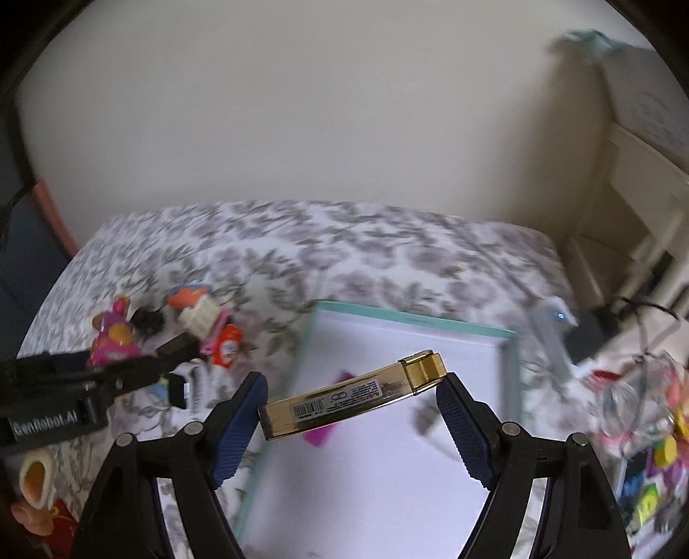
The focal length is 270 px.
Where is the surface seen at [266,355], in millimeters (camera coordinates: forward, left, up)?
(289, 94, -60)

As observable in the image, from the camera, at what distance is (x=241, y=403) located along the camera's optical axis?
0.290 ft

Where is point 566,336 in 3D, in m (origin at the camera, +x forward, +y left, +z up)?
(0.233, -0.255, -0.040)

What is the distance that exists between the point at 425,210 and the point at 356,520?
0.481 m

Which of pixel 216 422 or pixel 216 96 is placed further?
pixel 216 96

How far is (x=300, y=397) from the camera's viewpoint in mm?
101

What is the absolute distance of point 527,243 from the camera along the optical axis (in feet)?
1.271

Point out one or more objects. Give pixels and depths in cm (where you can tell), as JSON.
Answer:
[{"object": "toy dog", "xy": [114, 338]}, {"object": "tray", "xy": [387, 473], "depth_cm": 20.4}, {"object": "barcode label", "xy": [353, 394], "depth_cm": 10.2}]

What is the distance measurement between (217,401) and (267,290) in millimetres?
161

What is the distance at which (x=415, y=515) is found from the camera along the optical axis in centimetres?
17.5

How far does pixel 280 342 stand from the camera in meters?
0.298

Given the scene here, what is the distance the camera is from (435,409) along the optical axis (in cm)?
23.9

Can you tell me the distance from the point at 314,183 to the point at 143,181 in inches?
20.61

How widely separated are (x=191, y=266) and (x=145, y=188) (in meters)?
0.433

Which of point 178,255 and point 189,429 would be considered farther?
point 178,255

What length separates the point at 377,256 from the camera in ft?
1.228

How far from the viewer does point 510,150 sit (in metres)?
0.336

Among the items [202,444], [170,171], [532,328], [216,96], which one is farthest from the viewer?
[170,171]
